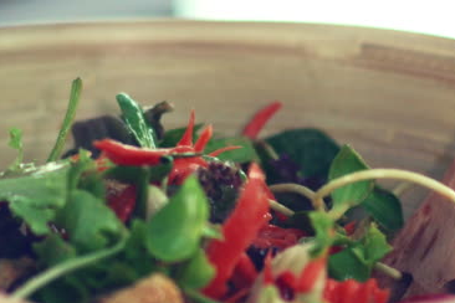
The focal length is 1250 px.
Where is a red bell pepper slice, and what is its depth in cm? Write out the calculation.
Location: (239, 231)
Endpoints: (210, 296), (262, 171)
Size in pixels = √((262 - 210)² + (296 - 171)²) = 135 px
True size ≈ 5.5 cm
Depth = focal length × true size / size in pixels = 1250 × 5.5 / 135 = 50.9 cm
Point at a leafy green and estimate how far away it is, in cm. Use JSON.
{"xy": [6, 191], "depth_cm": 54.9}
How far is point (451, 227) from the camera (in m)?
0.608
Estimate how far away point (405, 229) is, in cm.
63.4
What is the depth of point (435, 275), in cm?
61.2
